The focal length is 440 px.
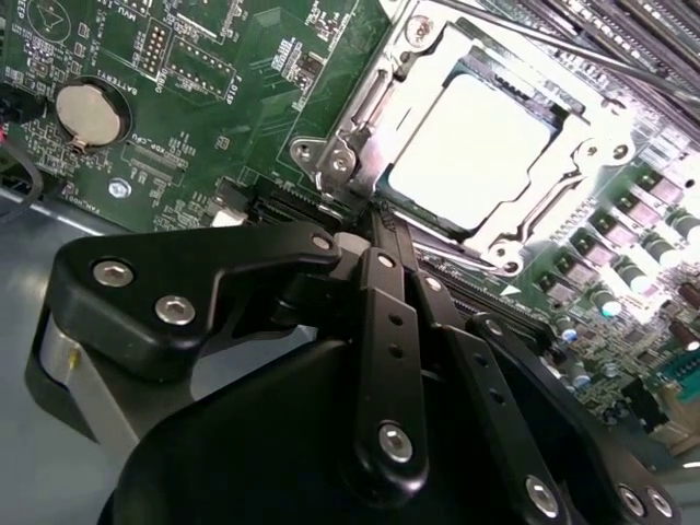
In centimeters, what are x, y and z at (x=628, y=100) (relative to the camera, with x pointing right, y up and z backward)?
(9.2, 5.2, -14.1)

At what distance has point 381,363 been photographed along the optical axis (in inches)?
3.12

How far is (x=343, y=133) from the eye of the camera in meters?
0.144

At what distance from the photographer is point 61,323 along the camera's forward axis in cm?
7.2

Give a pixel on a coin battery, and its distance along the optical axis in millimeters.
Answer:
(92, 113), 139 millimeters

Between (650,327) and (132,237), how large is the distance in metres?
0.214

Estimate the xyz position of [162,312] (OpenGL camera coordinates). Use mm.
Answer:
(-31, -9, -72)

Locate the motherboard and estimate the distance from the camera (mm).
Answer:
(219,100), 143 mm

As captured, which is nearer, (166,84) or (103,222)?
(166,84)

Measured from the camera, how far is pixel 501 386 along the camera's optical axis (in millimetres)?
90

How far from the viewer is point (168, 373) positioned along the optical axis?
0.237ft

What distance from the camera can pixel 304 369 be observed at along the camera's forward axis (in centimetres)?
8.1

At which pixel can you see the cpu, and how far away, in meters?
(471, 149), 0.142 meters

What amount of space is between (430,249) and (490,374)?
8.4cm

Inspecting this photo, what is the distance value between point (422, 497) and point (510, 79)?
123mm

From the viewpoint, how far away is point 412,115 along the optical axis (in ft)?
0.452

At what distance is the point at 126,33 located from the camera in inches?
5.20

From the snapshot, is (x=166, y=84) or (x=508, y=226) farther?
(x=508, y=226)

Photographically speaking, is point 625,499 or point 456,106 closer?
point 625,499

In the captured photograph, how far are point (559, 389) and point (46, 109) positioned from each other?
0.586ft
